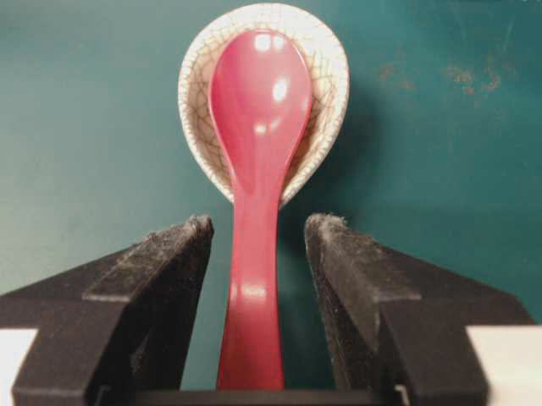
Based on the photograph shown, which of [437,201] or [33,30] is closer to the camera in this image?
[437,201]

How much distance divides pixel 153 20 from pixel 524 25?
0.17 meters

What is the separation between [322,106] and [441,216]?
6.1cm

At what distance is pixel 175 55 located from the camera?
24.7cm

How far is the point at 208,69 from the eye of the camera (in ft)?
0.68

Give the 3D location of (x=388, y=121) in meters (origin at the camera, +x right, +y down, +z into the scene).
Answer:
(0.049, -0.037, 0.225)

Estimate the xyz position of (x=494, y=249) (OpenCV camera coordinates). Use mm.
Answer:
(82, 14, 199)

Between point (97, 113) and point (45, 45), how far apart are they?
5.2 centimetres

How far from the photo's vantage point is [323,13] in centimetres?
25.2

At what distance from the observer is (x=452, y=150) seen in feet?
0.71

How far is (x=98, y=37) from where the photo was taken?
0.844 feet

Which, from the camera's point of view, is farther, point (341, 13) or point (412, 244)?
point (341, 13)

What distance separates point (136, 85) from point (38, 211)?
0.07 m

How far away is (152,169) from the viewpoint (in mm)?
222

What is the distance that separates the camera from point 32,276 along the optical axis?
20.7cm

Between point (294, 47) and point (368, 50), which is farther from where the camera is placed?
point (368, 50)

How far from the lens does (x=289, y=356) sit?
0.19m

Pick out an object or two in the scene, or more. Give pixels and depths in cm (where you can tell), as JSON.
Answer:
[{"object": "small speckled off-white oval dish", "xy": [329, 93], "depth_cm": 20.1}, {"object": "glossy pink-red soup spoon", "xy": [255, 194]}]
